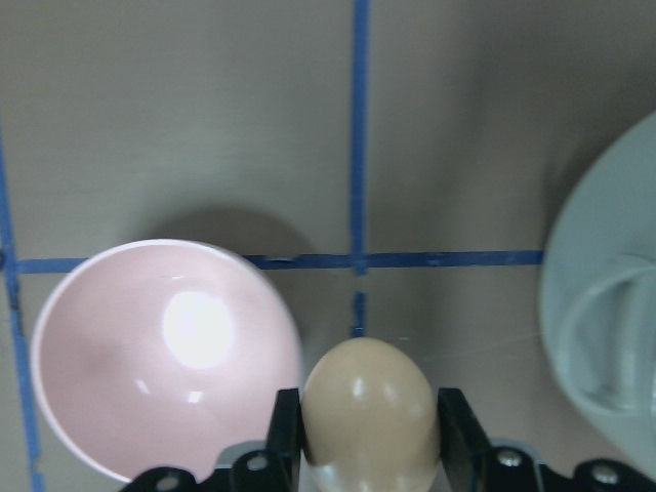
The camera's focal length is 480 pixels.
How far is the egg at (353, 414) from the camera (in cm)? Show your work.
Real size ≈ 4.0 cm
Edge pixels: (302, 414), (437, 414)
Size in pixels = 437 - 302 = 135 px
Distance = focal length × real size / size in pixels = 480 × 4.0 / 135 = 14.2 cm
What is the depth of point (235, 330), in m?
0.323
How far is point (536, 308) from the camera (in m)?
0.329
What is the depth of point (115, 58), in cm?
30.0
